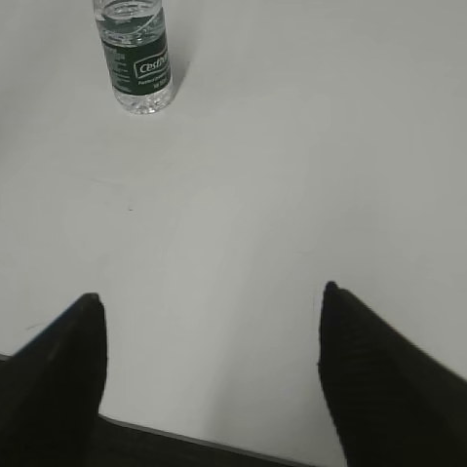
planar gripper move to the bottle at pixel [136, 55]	6.1 centimetres to the left and 2.7 centimetres up
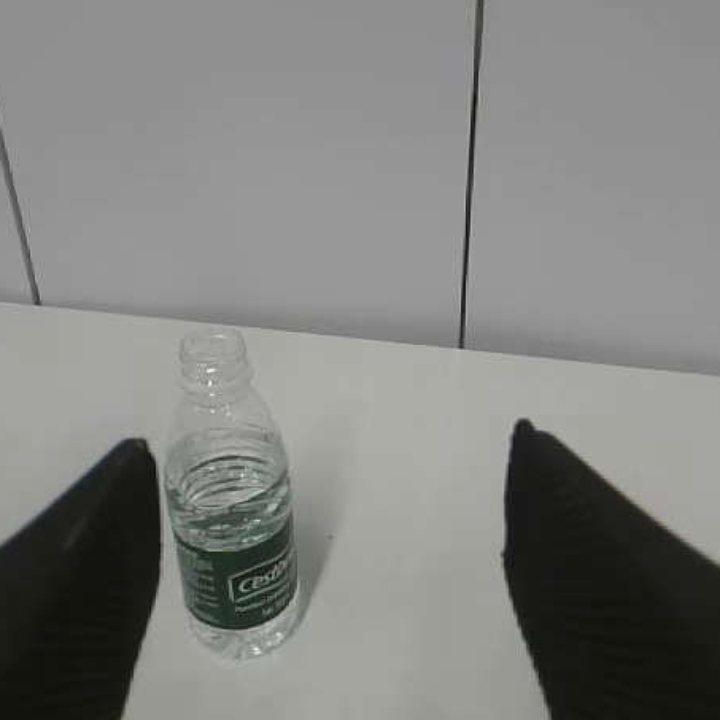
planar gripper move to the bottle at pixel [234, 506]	4.2 centimetres to the left and 15.5 centimetres down
